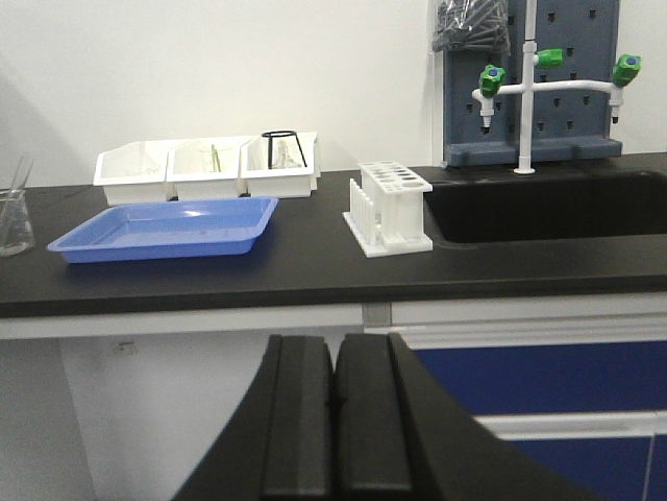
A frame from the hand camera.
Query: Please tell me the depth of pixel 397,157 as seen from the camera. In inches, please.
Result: Roughly 52.6in.
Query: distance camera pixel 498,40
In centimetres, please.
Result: Roughly 115.3cm.
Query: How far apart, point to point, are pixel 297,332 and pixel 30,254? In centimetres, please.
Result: Roughly 47.4cm.
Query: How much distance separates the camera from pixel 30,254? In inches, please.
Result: Roughly 33.7in.
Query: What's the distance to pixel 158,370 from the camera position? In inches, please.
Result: Roughly 44.6in.
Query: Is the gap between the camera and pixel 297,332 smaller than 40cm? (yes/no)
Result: No.
